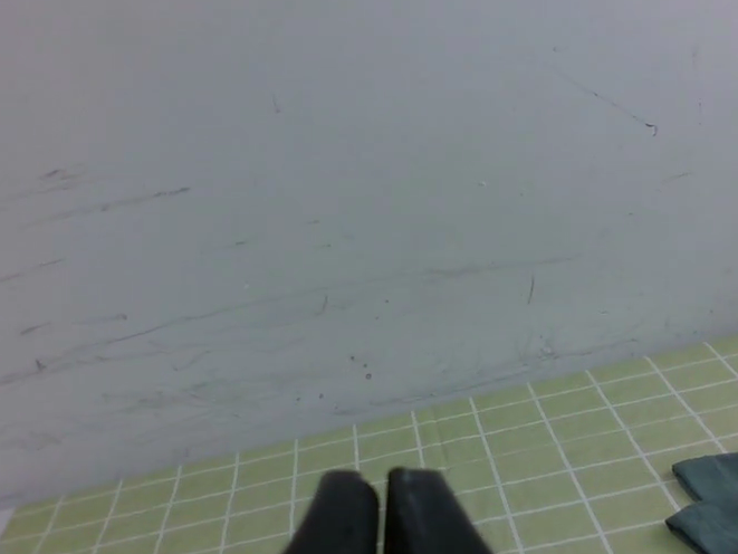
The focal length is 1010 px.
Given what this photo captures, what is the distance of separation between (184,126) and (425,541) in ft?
2.021

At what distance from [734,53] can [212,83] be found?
1.191 ft

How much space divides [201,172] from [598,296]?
316 millimetres

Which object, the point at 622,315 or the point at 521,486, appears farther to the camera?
the point at 622,315

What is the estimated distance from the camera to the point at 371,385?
2.570 ft

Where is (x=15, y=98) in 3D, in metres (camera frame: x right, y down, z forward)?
(-0.232, -0.117, 0.664)

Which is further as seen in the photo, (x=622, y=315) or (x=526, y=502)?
(x=622, y=315)

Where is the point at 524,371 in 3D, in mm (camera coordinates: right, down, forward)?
(122, 75, 795)

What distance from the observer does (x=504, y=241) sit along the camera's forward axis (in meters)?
0.748

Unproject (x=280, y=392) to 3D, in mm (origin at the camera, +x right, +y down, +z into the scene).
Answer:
(-68, 89, 776)

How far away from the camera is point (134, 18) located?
0.653 m

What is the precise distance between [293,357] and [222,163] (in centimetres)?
16.2

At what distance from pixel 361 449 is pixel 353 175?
211mm

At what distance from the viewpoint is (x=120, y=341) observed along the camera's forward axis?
74.2 cm

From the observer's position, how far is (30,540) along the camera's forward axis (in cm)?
74.6

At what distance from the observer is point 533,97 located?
0.706m

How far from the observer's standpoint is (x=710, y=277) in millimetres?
790

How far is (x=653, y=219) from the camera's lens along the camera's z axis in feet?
2.481

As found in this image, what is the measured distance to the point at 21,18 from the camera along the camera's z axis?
64.5 centimetres

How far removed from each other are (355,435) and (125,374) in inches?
7.26
